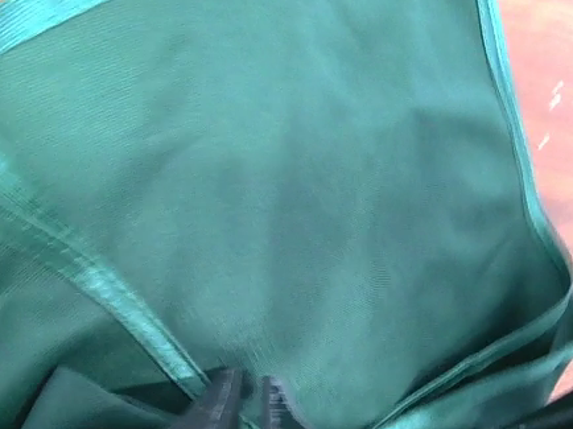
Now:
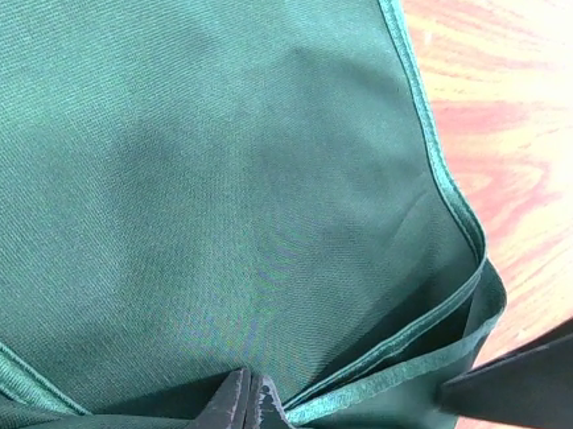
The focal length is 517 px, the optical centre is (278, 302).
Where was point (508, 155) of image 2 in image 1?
out of view
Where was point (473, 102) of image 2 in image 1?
out of view
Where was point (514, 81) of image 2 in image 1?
out of view
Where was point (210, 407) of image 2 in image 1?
on the gripper
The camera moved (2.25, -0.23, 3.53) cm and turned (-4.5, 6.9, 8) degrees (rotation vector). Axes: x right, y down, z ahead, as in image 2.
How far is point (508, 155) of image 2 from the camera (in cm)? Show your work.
Same point in image 1: out of view, so can't triangulate
Depth by eye ≈ 25.1 cm
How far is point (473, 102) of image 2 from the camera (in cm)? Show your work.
Same point in image 1: out of view, so can't triangulate
Depth by eye ≈ 22.5 cm
